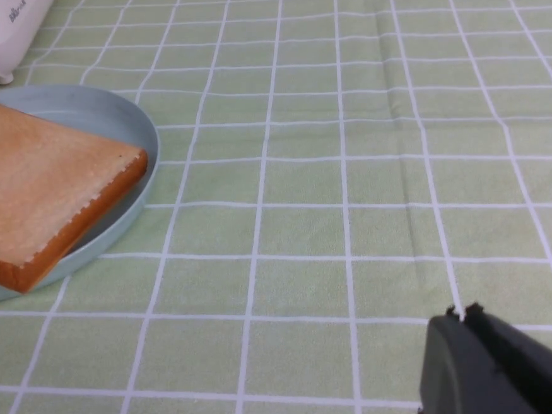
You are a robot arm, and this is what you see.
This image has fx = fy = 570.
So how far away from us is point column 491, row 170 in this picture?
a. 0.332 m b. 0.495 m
a

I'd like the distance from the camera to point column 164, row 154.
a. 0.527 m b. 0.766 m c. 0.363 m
c

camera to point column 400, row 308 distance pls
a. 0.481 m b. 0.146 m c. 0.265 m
c

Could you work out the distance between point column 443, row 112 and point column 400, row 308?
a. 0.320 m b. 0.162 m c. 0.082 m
b

